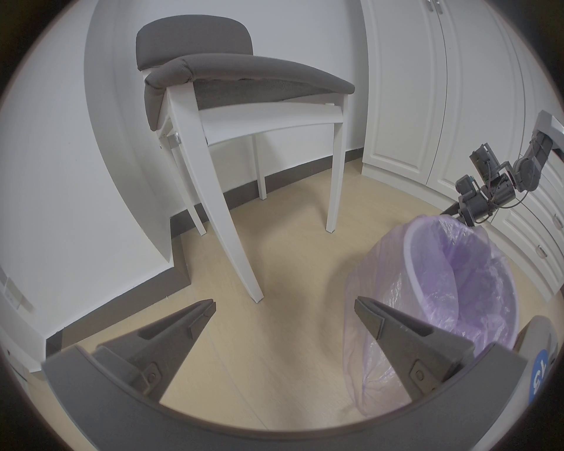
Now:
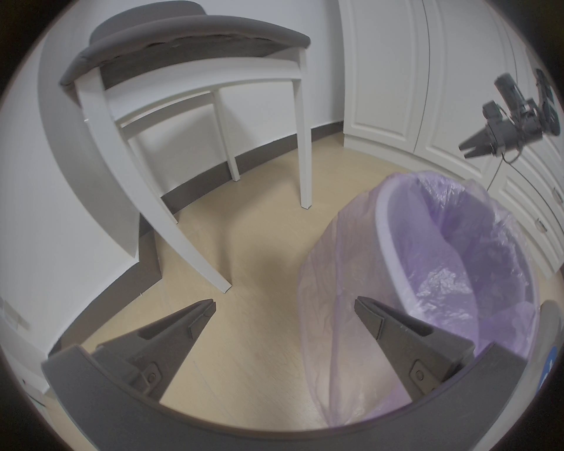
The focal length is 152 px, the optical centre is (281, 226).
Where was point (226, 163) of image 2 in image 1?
[256, 182]
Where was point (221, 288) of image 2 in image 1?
[255, 299]
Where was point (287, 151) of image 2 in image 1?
[309, 175]
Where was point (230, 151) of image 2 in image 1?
[261, 171]
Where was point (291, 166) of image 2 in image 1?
[315, 190]
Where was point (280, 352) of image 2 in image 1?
[309, 358]
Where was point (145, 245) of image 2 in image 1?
[176, 251]
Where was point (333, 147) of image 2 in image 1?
[351, 174]
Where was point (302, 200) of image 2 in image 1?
[328, 225]
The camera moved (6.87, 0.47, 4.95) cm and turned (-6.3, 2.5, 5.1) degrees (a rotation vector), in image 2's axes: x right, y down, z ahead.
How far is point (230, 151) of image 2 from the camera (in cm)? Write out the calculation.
Match in image 1: (261, 171)
Lens distortion: too large to triangulate
Depth by eye ≈ 56.5 cm
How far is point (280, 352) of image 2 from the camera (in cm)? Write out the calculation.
Match in image 1: (309, 358)
Lens distortion: too large to triangulate
Depth by eye ≈ 22.8 cm
